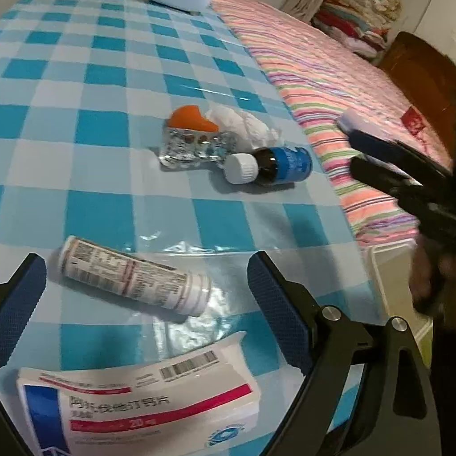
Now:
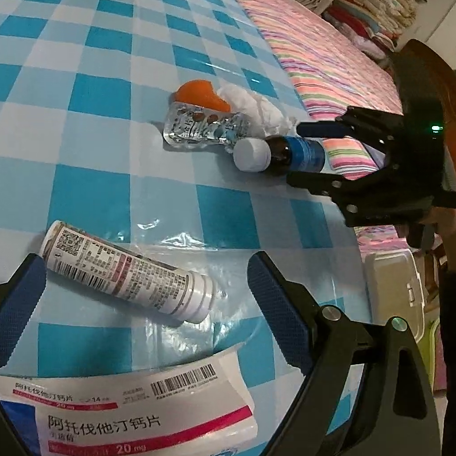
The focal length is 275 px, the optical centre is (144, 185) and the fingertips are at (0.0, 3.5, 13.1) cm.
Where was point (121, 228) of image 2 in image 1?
[127, 240]
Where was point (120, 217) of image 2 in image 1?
[126, 232]
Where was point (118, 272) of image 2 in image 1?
[125, 274]
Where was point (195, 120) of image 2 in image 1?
[186, 142]
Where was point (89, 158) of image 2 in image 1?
[96, 183]
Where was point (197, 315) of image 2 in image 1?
[197, 308]
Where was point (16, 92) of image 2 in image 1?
[26, 130]
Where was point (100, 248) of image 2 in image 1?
[109, 255]
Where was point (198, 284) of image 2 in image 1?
[196, 281]
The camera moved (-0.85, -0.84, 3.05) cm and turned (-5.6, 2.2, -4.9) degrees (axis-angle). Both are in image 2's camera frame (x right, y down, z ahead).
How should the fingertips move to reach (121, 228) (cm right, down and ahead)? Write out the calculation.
Match in image 1: (127, 240)
Lens distortion: small
With the camera's turn undone = (127, 240) rotated by (5.6, -2.2, 4.9) degrees = (113, 211)
Parallax in y = 211 - 228 = -17 px
Pixels from centre = 211 - 185 = 26 px
Depth = (focal length · move down - pixels from centre · move ahead) / parallax = (275 · (-0.84) - 26 · 3.05) / (-17) = (-231 - 79.3) / (-17) = -310.3 / (-17) = 18.3 cm
Right of the camera = (x - centre x) · depth / focal length = (121 - 144) · 18.3 / 275 = -1.5 cm
Down from the camera = (y - centre y) · depth / focal length = (228 - 185) · 18.3 / 275 = 2.9 cm
Offset = (right, down, depth) - fingertips = (-1.5, 2.9, 18.3) - (0.0, 3.5, 13.1) = (-1.5, -0.6, 5.2) cm
Between the fingers? no
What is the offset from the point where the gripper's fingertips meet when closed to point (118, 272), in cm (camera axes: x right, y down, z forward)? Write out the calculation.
Match in image 1: (125, 274)
Lens distortion: small
With the camera's turn undone = (125, 274) rotated by (5.6, -2.2, 4.9) degrees = (109, 243)
Parallax in y = 243 - 272 = -29 px
Pixels from centre = 243 - 185 = 58 px
Depth = (focal length · move down - pixels from centre · move ahead) / parallax = (275 · (-0.84) - 58 · 3.05) / (-29) = (-231 - 176.9) / (-29) = -407.9 / (-29) = 14.1 cm
Right of the camera ≈ -1.4 cm
Down from the camera ≈ 4.6 cm
Offset = (right, down, depth) - fingertips = (-1.4, 4.6, 14.1) - (0.0, 3.5, 13.1) = (-1.4, 1.1, 1.0) cm
Between the fingers? maybe
